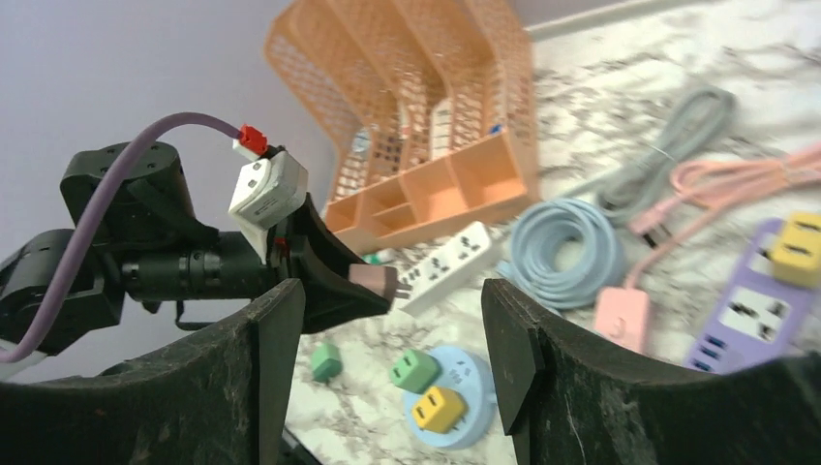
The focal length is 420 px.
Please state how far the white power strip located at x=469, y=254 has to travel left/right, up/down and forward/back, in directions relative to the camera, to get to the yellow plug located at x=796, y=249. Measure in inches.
right by 7.5 inches, up by 0.5 inches, back by 9.5 inches

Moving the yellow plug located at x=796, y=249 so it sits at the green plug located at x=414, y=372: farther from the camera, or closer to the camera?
farther

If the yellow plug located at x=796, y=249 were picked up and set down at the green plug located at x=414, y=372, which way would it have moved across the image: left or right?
left

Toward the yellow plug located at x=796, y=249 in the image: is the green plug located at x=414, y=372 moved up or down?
up

